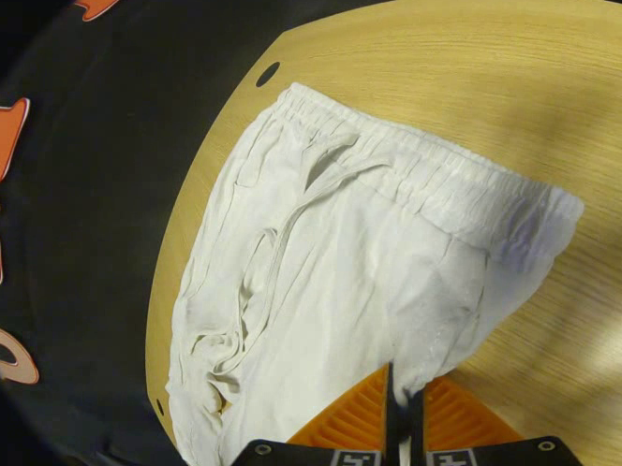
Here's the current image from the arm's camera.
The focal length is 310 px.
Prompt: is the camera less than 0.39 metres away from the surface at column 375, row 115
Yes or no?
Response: yes

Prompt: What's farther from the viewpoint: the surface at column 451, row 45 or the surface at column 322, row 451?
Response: My answer is the surface at column 451, row 45.

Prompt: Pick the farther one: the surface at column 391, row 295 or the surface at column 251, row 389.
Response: I think the surface at column 251, row 389.

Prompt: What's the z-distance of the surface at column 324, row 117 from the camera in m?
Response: 0.234 metres, roughly.

